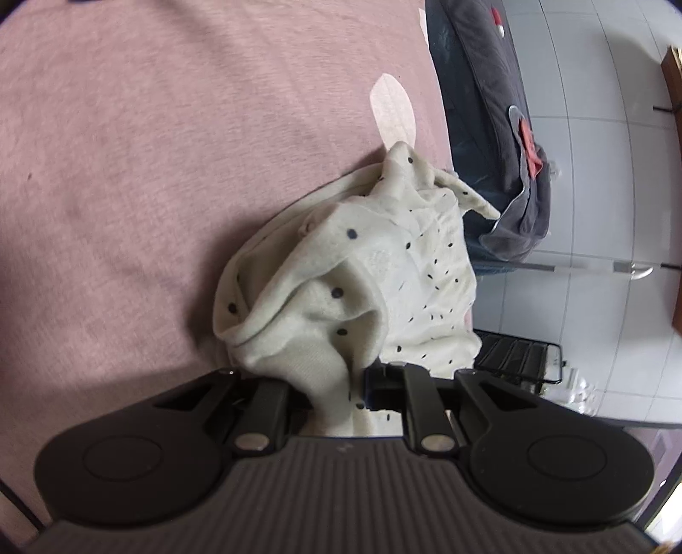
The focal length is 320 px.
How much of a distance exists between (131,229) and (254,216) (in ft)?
0.145

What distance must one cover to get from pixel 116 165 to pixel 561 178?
1.304 m

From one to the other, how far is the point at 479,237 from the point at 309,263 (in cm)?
60.1

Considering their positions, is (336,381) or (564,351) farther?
(564,351)

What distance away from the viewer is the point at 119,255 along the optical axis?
0.224ft

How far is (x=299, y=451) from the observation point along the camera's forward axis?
0.057 metres

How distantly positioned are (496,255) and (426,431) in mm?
649

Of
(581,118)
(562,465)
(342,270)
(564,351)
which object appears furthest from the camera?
(564,351)

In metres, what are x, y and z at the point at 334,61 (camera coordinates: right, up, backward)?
(-0.004, 0.102, -0.125)

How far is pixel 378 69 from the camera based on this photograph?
0.156 m

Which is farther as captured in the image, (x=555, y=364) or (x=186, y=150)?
(x=555, y=364)

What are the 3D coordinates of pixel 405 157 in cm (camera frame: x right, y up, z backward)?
(3.1, 6.1, -15.2)

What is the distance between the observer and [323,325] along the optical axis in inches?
3.85

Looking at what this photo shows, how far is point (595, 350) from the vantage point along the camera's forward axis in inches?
37.08

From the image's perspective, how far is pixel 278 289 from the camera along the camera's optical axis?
0.088m

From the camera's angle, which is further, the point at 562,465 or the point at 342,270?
the point at 342,270

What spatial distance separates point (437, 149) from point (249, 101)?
0.622 ft

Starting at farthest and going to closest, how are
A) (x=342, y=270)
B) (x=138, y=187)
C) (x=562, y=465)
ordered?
1. (x=342, y=270)
2. (x=138, y=187)
3. (x=562, y=465)

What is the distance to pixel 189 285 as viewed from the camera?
0.286ft

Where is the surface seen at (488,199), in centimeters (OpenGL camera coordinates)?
(28.1, 14.7, -55.5)

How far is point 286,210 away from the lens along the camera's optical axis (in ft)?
0.367

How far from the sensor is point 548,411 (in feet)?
0.204

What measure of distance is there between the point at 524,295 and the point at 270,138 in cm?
126.6
